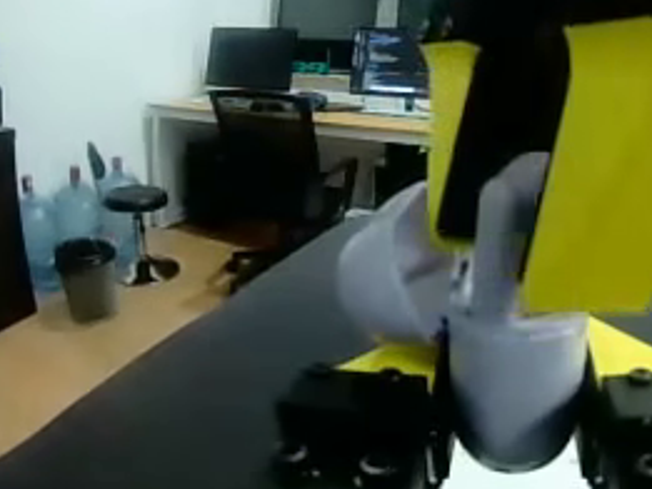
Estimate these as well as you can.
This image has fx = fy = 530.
Relative to the camera, the point at (208,273) sits at a depth of 2.49m.
Out of the point at (236,470) and the point at (338,153), the one further from the camera is the point at (338,153).
The distance between the lens and the point at (645,230) is 0.05m.
Measured point to point, the point at (645,230) and the point at (223,140) are 2.10m apart.
The range from the camera to the point at (131,46) is 2.49m.
Comparing the point at (223,140) and the point at (253,285), the smaller distance from the camera belongs to the point at (253,285).
The distance separating the point at (236,470) and the point at (208,273) is roughly 2.28m.
Between the point at (131,46) and the point at (253,285), the distance is 2.41m.
